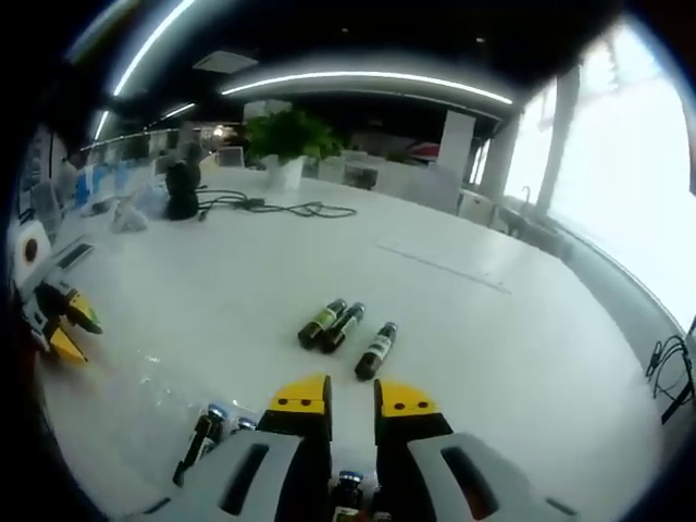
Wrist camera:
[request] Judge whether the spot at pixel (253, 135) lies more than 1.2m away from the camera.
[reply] no
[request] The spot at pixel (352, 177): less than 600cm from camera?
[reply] yes
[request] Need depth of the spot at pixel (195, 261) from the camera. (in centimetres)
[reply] 28.3cm
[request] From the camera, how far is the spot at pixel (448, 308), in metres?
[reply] 0.295m
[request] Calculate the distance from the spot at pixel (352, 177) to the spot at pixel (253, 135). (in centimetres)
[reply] 302.6cm
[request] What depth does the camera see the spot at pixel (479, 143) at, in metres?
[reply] 3.852m
